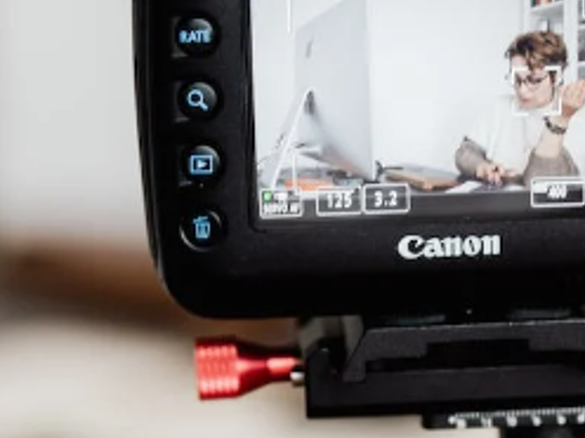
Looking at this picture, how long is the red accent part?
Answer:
2.0 cm
